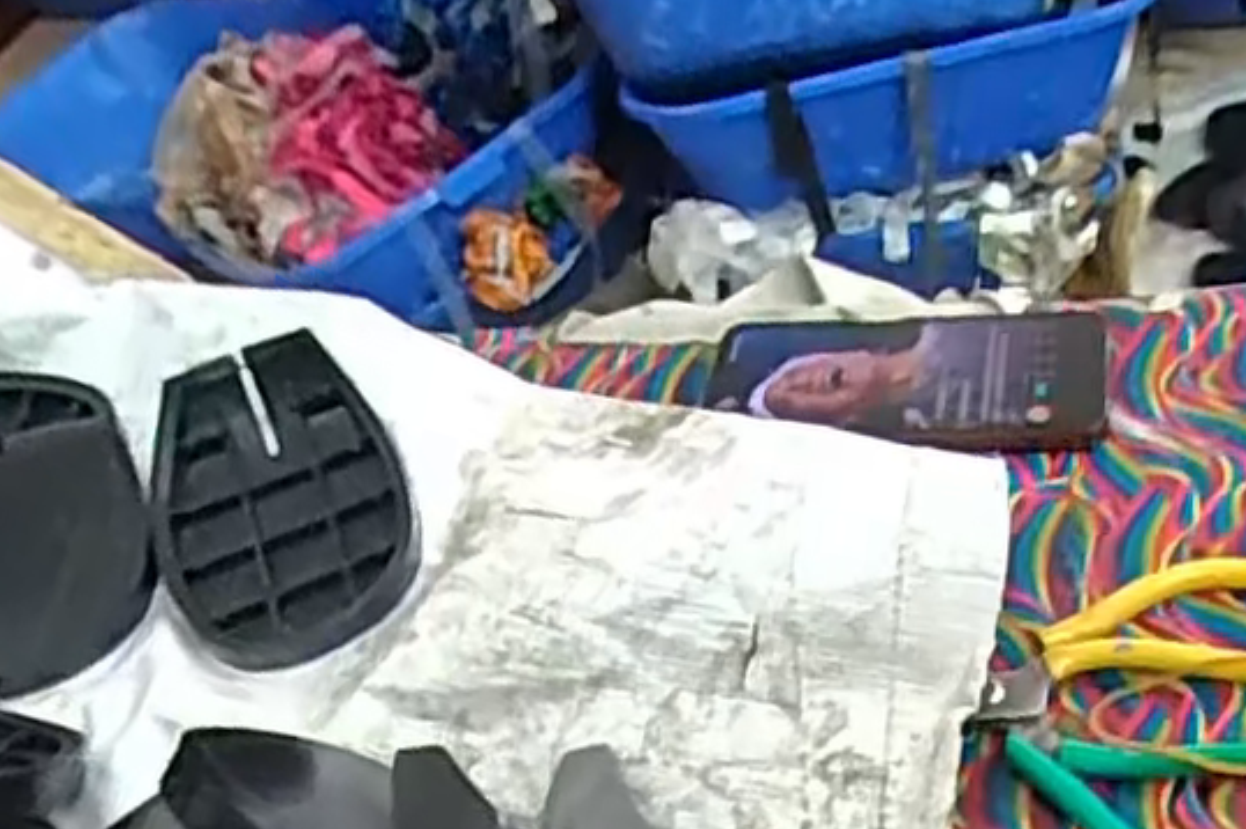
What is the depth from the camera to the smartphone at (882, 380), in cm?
58.2
